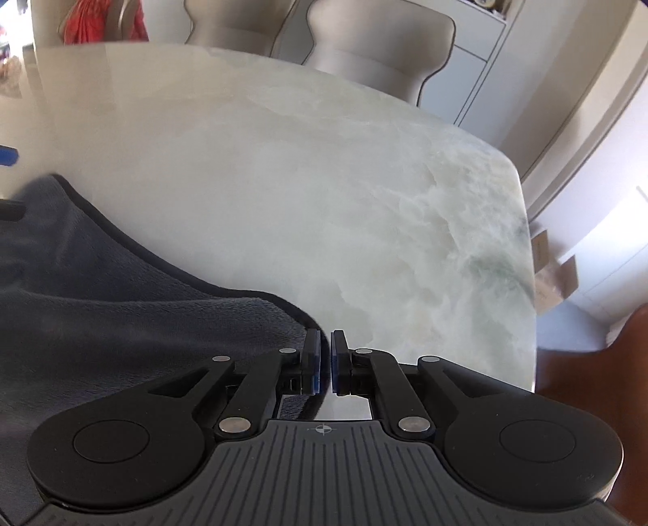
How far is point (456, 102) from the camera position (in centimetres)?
96.1

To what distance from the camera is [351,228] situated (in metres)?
0.252

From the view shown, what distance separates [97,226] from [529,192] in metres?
1.341

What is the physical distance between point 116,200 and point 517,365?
381 mm

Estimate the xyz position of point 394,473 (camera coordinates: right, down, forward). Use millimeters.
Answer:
(12, 36, 43)

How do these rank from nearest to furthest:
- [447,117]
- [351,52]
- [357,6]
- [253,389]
[253,389] → [357,6] → [351,52] → [447,117]

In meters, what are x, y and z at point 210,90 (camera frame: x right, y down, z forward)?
(-0.150, -0.233, 0.333)

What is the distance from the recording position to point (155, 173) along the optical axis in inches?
9.56

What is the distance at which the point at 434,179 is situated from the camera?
0.315 meters

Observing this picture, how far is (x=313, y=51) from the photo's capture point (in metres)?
0.815

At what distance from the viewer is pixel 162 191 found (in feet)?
0.767

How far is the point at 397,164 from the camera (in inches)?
12.34

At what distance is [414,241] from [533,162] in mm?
1158

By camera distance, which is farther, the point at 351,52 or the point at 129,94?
the point at 351,52

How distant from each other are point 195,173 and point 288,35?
96.5cm

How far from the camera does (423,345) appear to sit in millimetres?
209

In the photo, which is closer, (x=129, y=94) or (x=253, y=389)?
(x=253, y=389)
